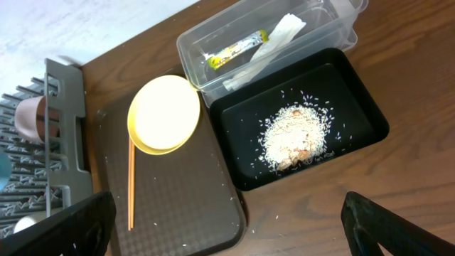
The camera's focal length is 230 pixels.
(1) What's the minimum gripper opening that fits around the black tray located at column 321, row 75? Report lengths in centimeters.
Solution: 19.0
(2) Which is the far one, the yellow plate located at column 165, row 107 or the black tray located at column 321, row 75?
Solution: yellow plate
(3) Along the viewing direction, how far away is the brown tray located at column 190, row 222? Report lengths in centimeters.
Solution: 45.4
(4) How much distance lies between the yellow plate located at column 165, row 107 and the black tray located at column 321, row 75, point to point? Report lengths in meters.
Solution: 0.345
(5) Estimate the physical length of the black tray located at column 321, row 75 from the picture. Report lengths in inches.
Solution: 11.0
